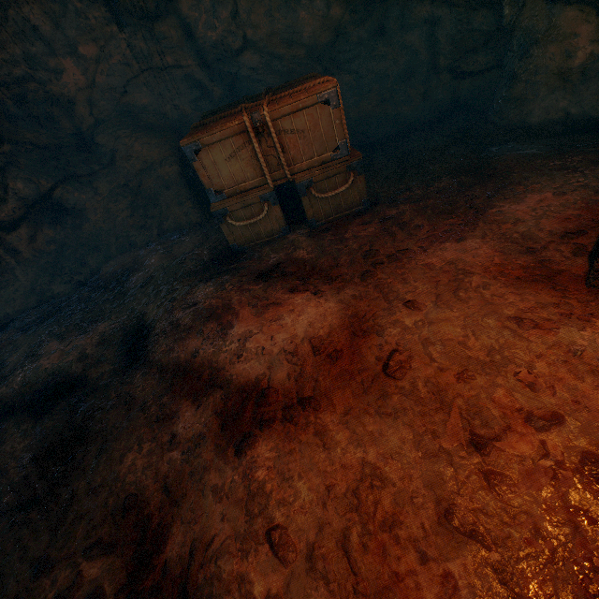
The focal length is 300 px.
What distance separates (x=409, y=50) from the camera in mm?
6004

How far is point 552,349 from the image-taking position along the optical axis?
2121 mm

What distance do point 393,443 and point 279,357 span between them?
4.11ft

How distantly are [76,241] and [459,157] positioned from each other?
7.69 metres

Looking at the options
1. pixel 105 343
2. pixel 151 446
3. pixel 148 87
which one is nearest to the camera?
pixel 151 446

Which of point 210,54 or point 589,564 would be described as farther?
point 210,54

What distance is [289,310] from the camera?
324 cm

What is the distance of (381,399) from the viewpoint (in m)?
2.31

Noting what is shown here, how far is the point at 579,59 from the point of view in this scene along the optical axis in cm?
420

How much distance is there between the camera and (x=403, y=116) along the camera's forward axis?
21.2ft

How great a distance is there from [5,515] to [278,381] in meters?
2.51

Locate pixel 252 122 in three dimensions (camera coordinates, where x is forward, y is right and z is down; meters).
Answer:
(3.69, -0.58, -2.19)

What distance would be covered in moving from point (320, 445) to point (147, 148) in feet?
22.4

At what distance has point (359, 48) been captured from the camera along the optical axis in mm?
6125

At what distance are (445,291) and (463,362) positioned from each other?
84cm

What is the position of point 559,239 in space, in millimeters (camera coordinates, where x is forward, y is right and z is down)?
(2982, 2586, -601)

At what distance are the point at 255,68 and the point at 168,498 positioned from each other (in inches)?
313

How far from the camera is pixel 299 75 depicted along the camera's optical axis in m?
6.61

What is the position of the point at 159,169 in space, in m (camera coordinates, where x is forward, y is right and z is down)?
(6.33, -2.96, -2.74)

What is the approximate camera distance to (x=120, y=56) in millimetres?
6066

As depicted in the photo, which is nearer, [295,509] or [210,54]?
[295,509]

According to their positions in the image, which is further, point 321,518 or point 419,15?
point 419,15

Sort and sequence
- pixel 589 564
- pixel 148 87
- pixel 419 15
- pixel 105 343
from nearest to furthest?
pixel 589 564 → pixel 105 343 → pixel 419 15 → pixel 148 87
